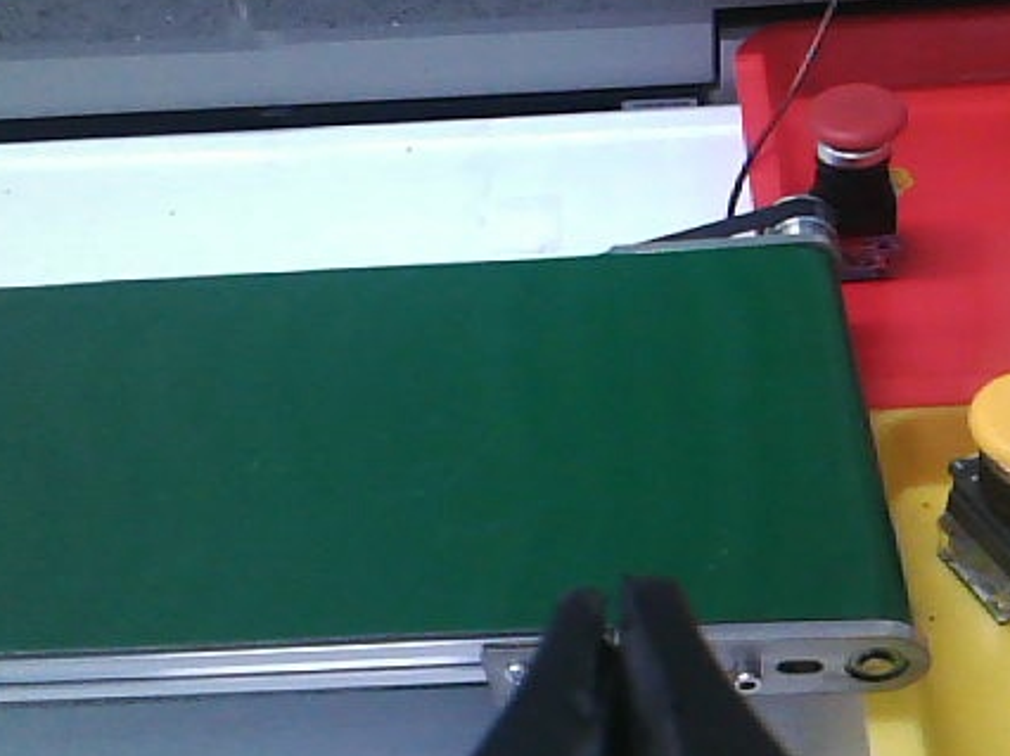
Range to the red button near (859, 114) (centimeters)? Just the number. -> 43.9
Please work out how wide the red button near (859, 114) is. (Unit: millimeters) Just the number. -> 36
